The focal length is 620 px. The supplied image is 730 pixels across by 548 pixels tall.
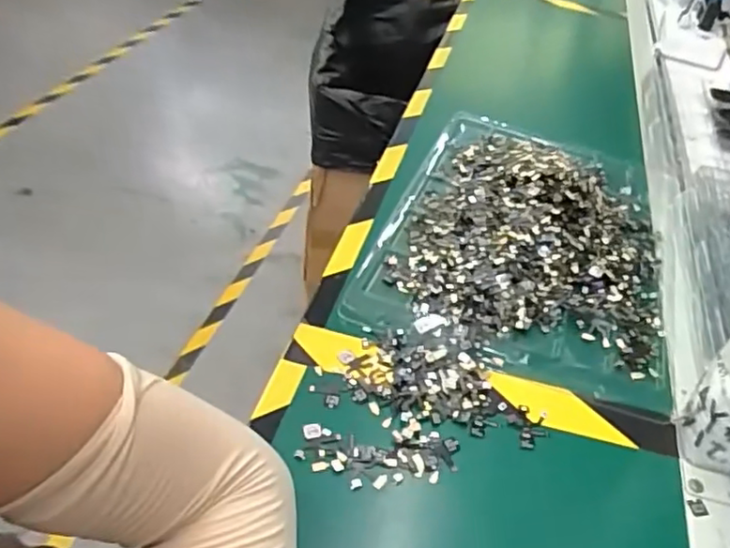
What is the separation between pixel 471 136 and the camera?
733 millimetres

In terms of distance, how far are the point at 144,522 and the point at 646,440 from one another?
13.35 inches

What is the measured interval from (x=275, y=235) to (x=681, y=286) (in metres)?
1.40

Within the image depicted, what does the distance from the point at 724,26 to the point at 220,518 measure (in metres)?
1.14

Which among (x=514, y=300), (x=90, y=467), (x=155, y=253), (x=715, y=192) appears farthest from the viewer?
(x=155, y=253)

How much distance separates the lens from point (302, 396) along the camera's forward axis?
1.455 feet

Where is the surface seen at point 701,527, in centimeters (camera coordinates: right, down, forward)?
(22.4, 16.9, 38.5)

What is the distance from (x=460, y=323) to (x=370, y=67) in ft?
4.01

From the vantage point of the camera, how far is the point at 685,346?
494 millimetres

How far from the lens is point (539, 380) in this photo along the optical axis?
18.38 inches

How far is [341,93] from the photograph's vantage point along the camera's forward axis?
1.07 meters

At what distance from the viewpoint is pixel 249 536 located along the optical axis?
297mm

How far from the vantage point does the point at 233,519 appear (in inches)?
11.75

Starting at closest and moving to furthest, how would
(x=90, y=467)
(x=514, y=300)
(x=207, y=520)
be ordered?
(x=90, y=467) → (x=207, y=520) → (x=514, y=300)

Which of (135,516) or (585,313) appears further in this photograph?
(585,313)

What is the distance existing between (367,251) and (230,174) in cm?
156.5

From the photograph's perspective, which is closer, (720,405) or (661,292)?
(720,405)

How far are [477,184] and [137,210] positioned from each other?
4.872 feet

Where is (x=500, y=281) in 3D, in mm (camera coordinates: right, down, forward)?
(119, 7, 534)

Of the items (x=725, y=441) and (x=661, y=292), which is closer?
(x=725, y=441)

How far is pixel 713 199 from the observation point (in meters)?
0.62

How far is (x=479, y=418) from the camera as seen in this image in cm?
43.6

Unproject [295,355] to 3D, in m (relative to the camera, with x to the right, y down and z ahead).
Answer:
(-0.051, 0.061, 0.470)
